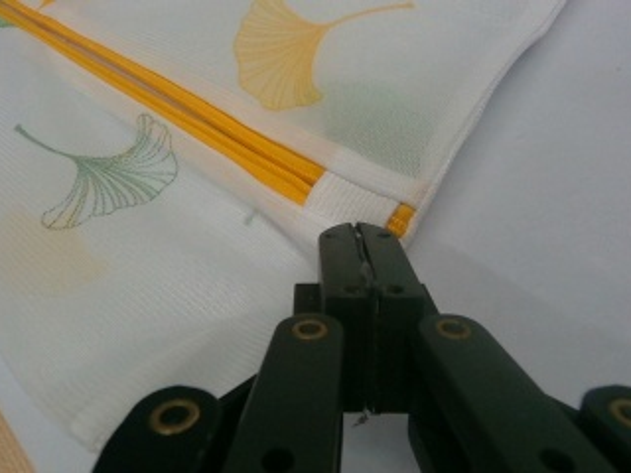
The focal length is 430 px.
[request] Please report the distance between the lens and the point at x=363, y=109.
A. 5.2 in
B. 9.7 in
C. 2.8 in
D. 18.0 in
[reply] A.
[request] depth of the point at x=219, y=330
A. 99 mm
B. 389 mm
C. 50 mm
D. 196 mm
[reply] A.
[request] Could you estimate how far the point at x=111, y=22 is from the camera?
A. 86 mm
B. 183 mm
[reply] B.
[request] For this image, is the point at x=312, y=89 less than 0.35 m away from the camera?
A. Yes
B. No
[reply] A.
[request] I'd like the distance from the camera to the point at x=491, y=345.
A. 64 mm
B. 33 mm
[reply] A.
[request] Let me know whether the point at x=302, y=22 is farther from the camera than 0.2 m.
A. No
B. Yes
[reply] A.
